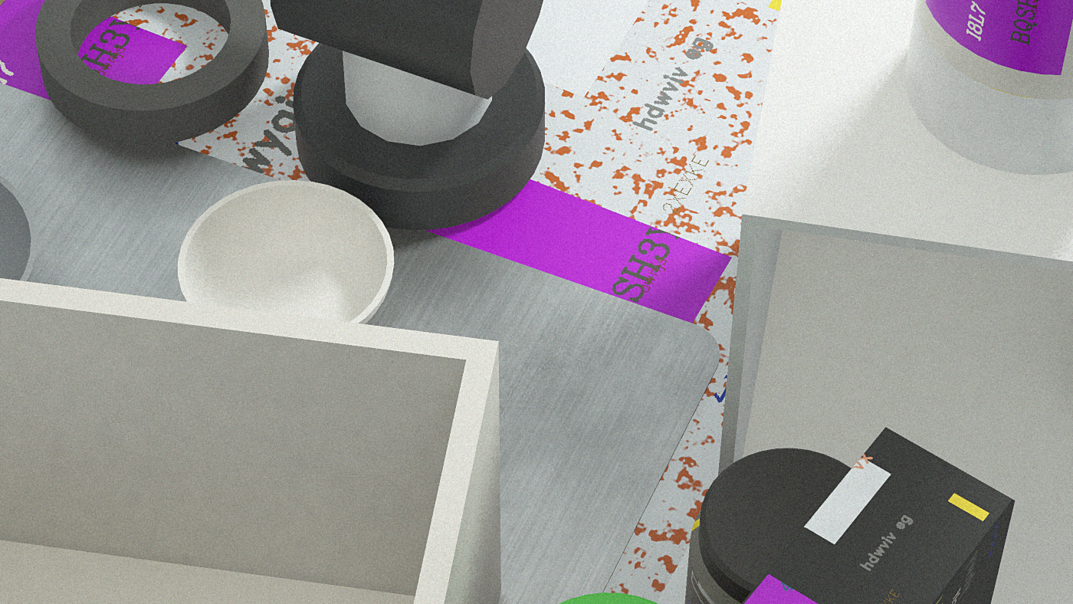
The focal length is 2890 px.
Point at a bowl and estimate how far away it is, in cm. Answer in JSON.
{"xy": [289, 253], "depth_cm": 131.1}
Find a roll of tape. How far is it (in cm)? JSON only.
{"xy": [154, 103], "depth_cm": 134.2}
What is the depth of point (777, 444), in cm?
124.6
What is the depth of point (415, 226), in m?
1.319
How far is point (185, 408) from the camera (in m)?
1.119
